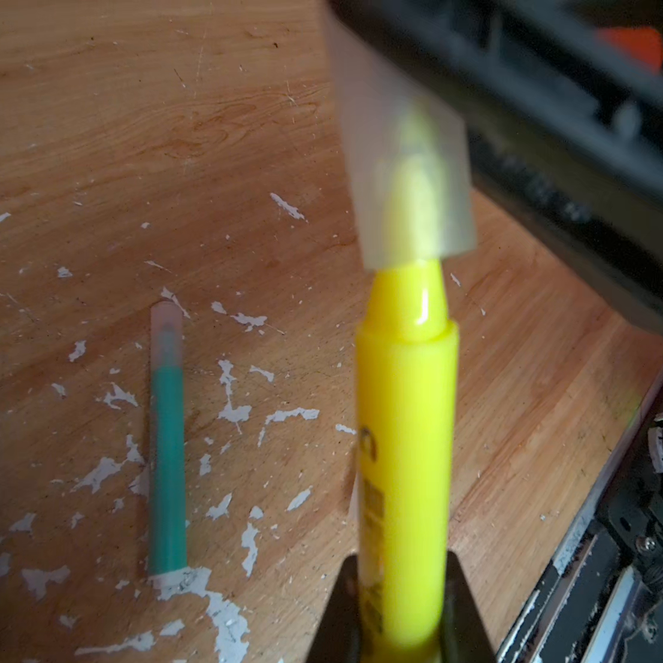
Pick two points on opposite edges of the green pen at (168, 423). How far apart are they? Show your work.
Physical span ≈ 13.3 cm
Endpoints: (168, 301), (168, 579)
Apparent span = 579 − 301 = 278 px
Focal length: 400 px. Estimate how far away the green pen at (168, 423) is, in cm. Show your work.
Depth = focal length × physical span ÷ apparent span = 400 × 13.3 ÷ 278 = 19.1 cm
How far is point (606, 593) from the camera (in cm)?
28.2
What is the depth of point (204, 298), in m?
0.25
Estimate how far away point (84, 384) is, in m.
0.21
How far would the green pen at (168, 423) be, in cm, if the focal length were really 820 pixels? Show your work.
Depth = focal length × physical span ÷ apparent span = 820 × 13.3 ÷ 278 = 39.2 cm
